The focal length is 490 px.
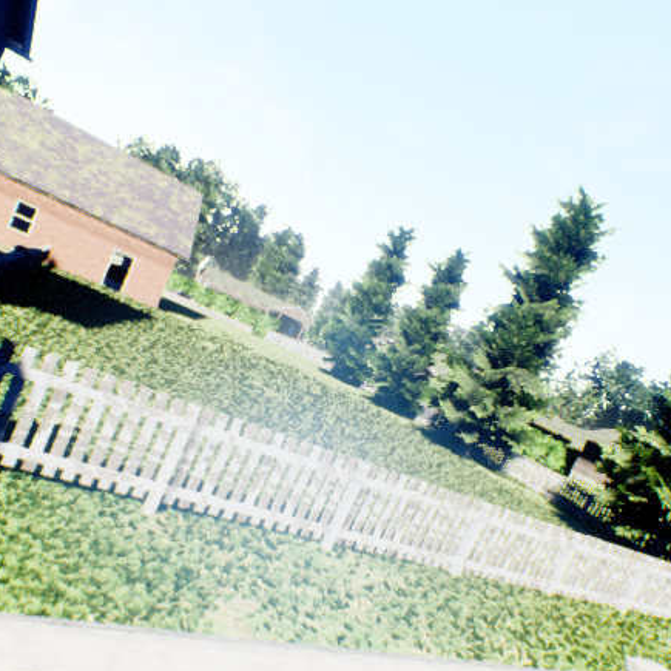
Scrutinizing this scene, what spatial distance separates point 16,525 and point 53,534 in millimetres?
313

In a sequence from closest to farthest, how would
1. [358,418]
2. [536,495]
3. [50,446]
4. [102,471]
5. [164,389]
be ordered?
[102,471], [50,446], [164,389], [358,418], [536,495]

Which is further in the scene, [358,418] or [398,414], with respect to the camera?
[398,414]

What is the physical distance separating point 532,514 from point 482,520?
10.6 meters

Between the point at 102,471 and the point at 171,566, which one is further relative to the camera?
the point at 102,471

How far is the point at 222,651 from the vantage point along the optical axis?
8.05 feet

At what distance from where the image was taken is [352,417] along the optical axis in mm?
19764

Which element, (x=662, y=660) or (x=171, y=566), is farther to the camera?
(x=662, y=660)

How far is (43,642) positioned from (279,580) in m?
3.33

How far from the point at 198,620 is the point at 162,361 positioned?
1124 cm

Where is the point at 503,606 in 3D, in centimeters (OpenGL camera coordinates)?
(251, -409, -707)

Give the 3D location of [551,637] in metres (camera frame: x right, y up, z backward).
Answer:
(3.11, -4.38, -6.79)

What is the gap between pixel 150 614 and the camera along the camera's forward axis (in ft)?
12.4

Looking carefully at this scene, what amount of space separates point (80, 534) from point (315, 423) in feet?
35.6

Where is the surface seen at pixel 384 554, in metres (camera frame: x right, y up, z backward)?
(0.72, -3.26, -7.02)

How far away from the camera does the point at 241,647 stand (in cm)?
255

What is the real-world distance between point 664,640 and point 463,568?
16.7ft

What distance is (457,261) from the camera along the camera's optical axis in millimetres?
29964

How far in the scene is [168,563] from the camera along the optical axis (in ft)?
15.0

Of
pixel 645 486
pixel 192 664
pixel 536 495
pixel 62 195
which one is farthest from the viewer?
pixel 62 195

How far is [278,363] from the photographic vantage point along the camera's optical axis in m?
29.2

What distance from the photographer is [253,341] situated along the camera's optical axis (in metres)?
37.0

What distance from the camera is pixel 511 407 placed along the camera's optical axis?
22.8m
